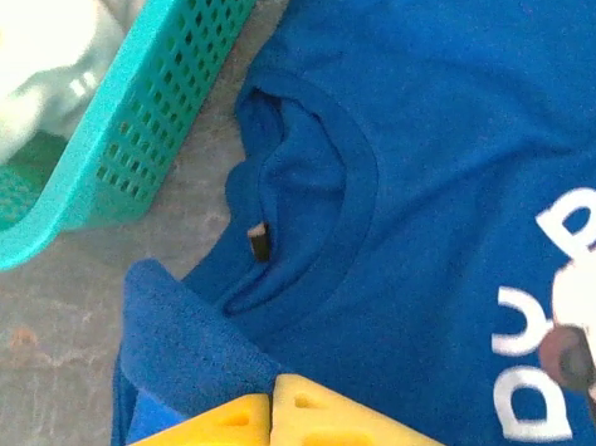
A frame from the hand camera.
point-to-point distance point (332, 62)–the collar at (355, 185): 69 millimetres
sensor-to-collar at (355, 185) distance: 244 millimetres
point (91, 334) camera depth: 269 millimetres
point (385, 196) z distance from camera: 240 millimetres
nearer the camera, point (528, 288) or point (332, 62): point (528, 288)
